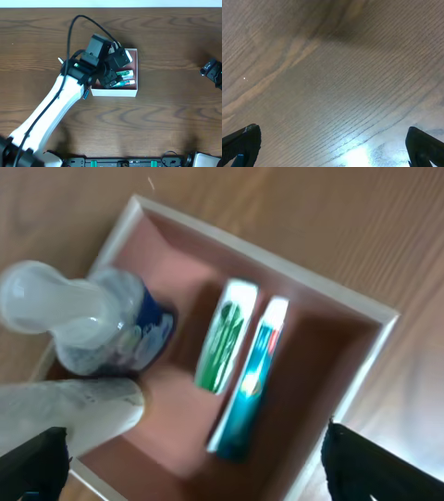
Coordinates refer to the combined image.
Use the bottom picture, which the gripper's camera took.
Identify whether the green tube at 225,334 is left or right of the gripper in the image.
Right.
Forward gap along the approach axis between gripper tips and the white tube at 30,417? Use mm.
Roughly 50mm.
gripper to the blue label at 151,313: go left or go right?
Left.
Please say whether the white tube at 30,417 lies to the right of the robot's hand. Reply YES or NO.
NO.
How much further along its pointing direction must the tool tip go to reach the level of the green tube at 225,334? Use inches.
Roughly 5.3in.
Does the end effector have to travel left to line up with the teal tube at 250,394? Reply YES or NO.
NO.
